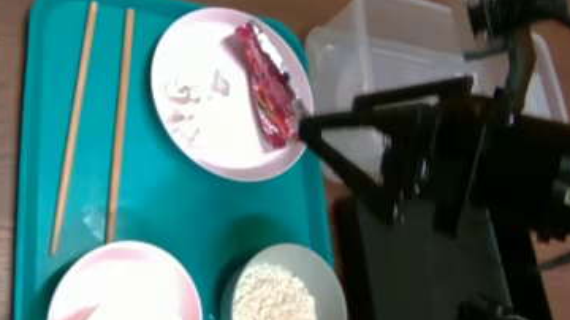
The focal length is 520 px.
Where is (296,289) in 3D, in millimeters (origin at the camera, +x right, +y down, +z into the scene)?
(9, 123, 506)

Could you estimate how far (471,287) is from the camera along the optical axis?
0.656m

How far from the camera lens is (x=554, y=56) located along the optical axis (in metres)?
0.936

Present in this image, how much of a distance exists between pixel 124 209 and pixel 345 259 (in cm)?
24.3

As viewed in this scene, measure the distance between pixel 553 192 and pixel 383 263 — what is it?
0.332 meters

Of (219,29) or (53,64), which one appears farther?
(219,29)

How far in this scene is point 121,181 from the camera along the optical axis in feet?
1.462

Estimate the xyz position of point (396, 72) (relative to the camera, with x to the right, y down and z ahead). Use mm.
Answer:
(141, -114, 685)

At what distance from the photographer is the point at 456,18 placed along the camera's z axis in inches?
11.37

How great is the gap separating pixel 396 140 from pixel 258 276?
254 mm

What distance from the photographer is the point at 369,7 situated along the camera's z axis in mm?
571

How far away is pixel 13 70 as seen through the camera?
41.7 centimetres

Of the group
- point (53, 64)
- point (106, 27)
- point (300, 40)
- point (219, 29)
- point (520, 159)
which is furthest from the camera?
point (300, 40)

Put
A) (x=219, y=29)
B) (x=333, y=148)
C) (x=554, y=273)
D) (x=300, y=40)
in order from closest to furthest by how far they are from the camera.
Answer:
(x=333, y=148) → (x=219, y=29) → (x=300, y=40) → (x=554, y=273)

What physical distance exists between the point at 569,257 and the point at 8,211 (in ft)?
2.340

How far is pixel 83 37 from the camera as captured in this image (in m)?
0.458

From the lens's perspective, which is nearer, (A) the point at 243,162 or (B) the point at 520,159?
(B) the point at 520,159

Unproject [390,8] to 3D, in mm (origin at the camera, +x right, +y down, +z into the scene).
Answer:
(115, -168, 584)

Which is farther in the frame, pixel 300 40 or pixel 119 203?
pixel 300 40

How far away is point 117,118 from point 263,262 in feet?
0.626

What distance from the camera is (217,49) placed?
532mm

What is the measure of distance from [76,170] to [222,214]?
144 millimetres

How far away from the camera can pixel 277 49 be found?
0.567 metres
